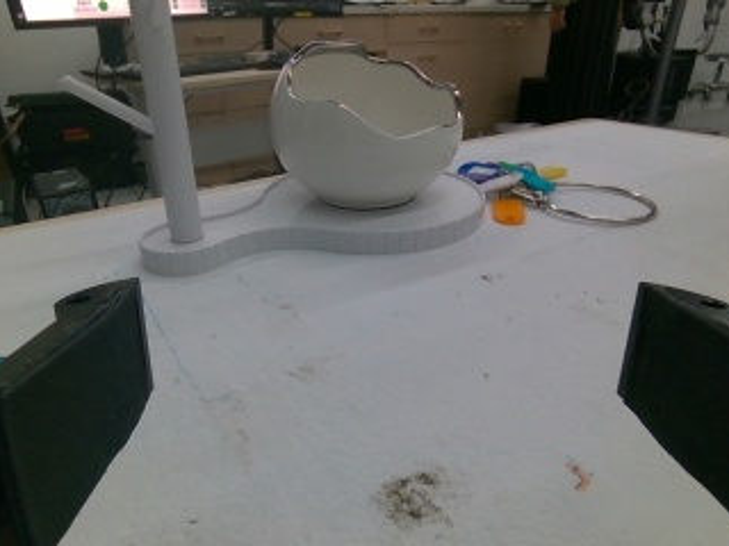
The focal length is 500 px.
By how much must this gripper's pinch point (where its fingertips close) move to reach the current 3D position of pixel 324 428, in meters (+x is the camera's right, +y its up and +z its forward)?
(-0.018, -0.050, 0.067)

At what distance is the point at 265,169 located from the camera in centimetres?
233.8

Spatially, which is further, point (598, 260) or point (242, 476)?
point (598, 260)

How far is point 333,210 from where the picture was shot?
34.7 centimetres

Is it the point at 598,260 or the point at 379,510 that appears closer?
the point at 379,510

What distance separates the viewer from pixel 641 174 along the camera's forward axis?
471mm

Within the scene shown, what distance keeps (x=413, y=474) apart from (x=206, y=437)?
0.245ft

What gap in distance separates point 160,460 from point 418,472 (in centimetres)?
8.8

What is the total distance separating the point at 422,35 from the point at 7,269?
290.3 cm

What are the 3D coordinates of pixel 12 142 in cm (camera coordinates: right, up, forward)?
(-160.5, 59.8, 214.6)

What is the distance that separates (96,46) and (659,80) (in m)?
3.30

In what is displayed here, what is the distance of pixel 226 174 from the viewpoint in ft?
7.36

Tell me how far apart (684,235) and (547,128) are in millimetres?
356

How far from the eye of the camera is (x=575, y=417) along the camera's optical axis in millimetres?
188

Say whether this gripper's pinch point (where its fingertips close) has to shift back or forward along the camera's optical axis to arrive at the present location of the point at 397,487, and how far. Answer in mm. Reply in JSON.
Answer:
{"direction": "forward", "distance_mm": 44}

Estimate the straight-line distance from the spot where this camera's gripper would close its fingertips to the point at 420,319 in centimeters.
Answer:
13.7

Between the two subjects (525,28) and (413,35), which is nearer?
(413,35)

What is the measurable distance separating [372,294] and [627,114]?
3.74 m

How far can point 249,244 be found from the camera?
312 millimetres

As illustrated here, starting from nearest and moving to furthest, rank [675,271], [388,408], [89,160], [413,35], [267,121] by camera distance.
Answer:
[388,408], [675,271], [267,121], [89,160], [413,35]

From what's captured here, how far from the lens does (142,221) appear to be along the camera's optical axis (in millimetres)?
367

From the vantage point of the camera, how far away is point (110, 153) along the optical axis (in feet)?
7.71

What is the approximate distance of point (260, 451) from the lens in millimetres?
170

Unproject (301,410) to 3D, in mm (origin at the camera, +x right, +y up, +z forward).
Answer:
(-24, -53, 189)

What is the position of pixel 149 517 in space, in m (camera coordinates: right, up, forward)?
(-0.066, -0.075, 0.146)

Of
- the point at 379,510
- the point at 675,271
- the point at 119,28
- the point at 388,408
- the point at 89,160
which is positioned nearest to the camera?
the point at 379,510

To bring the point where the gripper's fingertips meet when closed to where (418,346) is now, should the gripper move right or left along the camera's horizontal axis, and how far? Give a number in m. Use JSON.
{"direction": "right", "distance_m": 0.021}
